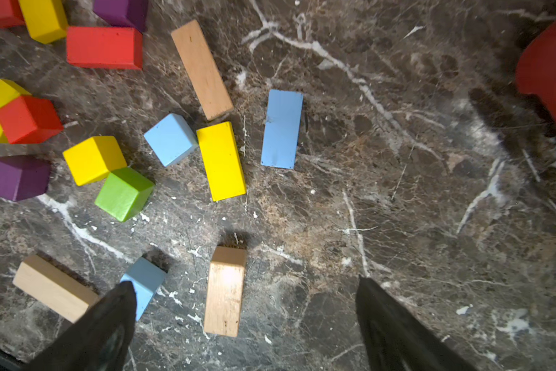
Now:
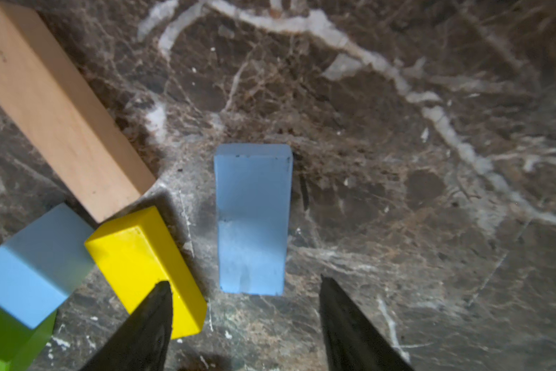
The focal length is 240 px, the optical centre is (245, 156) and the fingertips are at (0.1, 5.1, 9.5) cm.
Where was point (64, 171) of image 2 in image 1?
[199, 91]
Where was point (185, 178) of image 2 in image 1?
[249, 109]
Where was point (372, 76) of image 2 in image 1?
[337, 69]
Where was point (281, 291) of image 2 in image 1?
[291, 179]
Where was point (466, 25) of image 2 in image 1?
[373, 53]
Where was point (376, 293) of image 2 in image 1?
[342, 188]
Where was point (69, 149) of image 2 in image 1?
[205, 80]
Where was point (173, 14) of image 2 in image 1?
[257, 35]
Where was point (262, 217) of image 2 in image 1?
[287, 123]
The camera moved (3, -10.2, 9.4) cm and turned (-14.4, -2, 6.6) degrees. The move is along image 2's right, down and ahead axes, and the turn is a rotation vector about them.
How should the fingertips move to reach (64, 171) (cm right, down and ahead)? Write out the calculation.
In image 1: (199, 91)
Lens distortion: small
Without the rotation = (199, 91) rotated by (14.4, 2, -6.6) degrees = (192, 27)
Shift in y = 27 - 171 = -144 px
Pixels from centre = 27 - 156 = -129 px
Depth = (focal length × move down - pixels from centre × move ahead) / shift = (240 × (-10.2) - (-129) × 9.4) / (-144) = (-2448 - (-1212.6)) / (-144) = -1235.4 / (-144) = 8.6 cm
Right of the camera = (x - centre x) × depth / focal length = (64 - 245) × 8.6 / 240 = -6.5 cm
Down from the camera = (y - centre y) × depth / focal length = (171 - 156) × 8.6 / 240 = 0.5 cm
Offset = (right, down, depth) - fingertips = (-6.5, 0.5, 8.6) - (0.1, 5.1, 9.5) = (-6.6, -4.6, -0.9) cm
Between the fingers? no
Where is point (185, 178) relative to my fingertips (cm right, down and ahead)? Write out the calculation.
In image 1: (249, 109)
Lens distortion: small
Without the rotation = (249, 109) rotated by (14.4, 2, -6.6) degrees = (249, 41)
Shift in y = 41 - 178 = -137 px
Pixels from centre = 41 - 156 = -115 px
Depth = (focal length × move down - pixels from centre × move ahead) / shift = (240 × (-10.2) - (-115) × 9.4) / (-137) = (-2448 - (-1081)) / (-137) = -1367 / (-137) = 10.0 cm
Right of the camera = (x - centre x) × depth / focal length = (185 - 245) × 10.0 / 240 = -2.5 cm
Down from the camera = (y - centre y) × depth / focal length = (178 - 156) × 10.0 / 240 = 0.9 cm
Offset = (right, down, depth) - fingertips = (-2.5, 0.9, 10.0) - (0.1, 5.1, 9.5) = (-2.6, -4.2, 0.5) cm
Between the fingers? no
